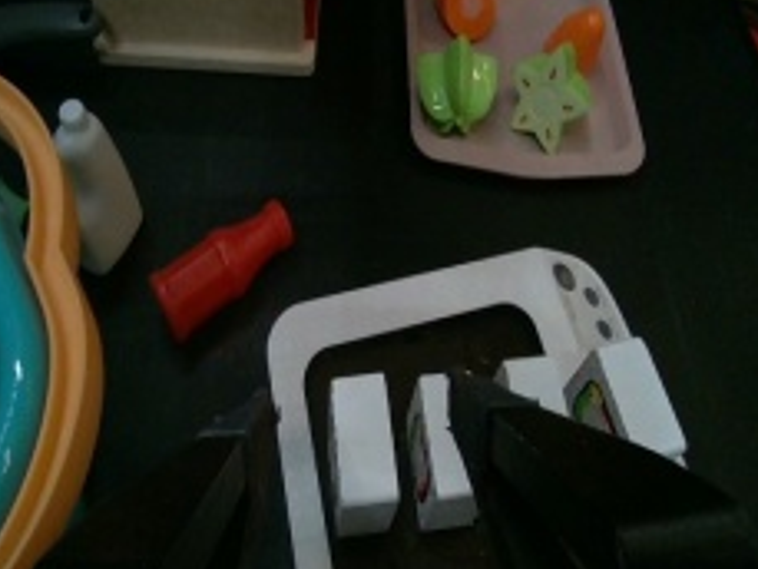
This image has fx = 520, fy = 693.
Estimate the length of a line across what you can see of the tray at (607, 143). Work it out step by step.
Physical size ≈ 14.7 cm
Opposite edges: (408, 38), (617, 38)
Size in pixels = 617 − 408 = 209 px
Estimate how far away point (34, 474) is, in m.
0.121
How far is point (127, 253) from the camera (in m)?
0.289
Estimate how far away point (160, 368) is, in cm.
26.3
